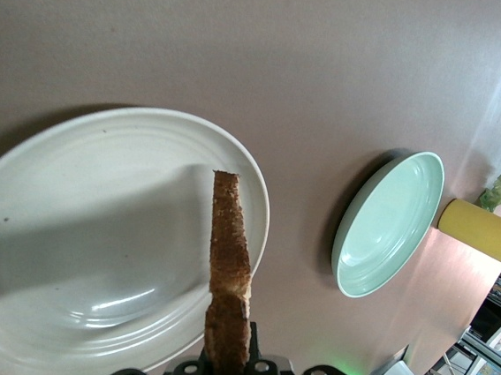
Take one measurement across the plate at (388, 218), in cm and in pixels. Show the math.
True size ≈ 18.9 cm
Edge pixels: (341, 289), (432, 152)
Size in pixels = √((432 - 341)² + (289 - 152)²) = 164 px
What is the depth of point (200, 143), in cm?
22.0
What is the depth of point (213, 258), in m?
0.145
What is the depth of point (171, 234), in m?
0.235
